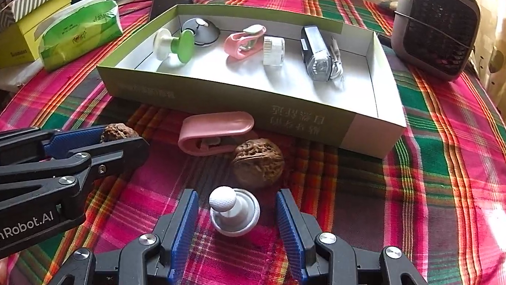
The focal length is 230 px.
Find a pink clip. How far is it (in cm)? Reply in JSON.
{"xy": [245, 41], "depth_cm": 20.6}
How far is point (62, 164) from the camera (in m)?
0.080
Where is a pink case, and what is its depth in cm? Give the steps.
Pixel: (216, 130)
Opposite edges: (178, 137), (251, 130)
Span in pixels = √((251 - 178)² + (137 - 130)²) = 73 px
True span ≈ 4.4 cm
Distance = focal length × true span / span in pixels = 230 × 4.4 / 73 = 13.9 cm
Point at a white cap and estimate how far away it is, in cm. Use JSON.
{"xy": [273, 50], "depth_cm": 18.8}
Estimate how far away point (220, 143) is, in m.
0.141
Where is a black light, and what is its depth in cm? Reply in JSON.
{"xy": [316, 57], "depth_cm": 17.4}
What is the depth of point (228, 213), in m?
0.103
